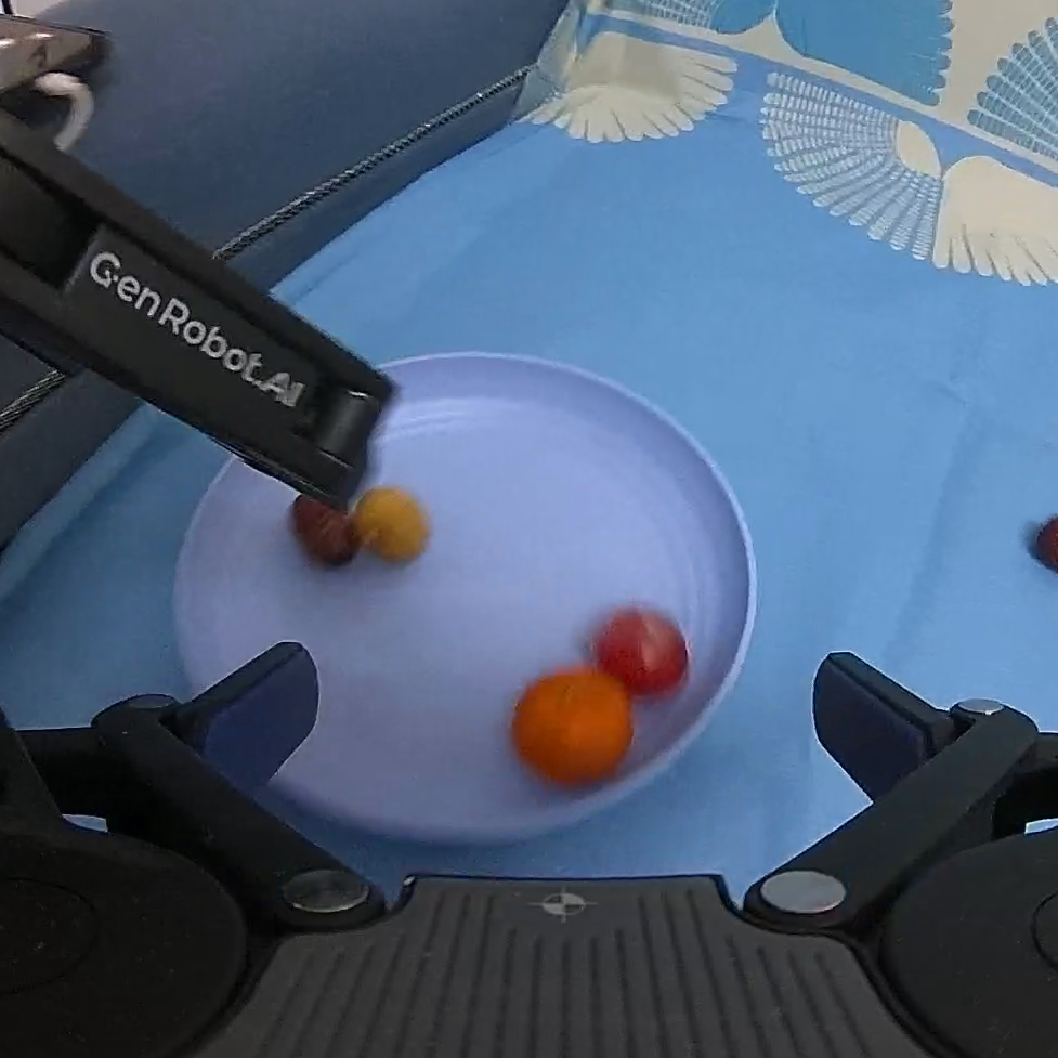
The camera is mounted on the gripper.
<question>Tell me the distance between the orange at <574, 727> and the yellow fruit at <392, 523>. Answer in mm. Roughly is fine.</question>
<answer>Approximately 100 millimetres.</answer>
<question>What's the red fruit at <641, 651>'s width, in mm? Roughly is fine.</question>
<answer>Approximately 32 millimetres.</answer>
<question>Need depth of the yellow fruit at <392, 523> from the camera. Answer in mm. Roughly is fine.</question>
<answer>Approximately 282 millimetres.</answer>
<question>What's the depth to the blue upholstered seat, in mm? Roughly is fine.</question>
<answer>Approximately 372 millimetres.</answer>
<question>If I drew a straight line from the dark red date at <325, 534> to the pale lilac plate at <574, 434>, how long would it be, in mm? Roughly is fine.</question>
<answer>Approximately 108 millimetres.</answer>
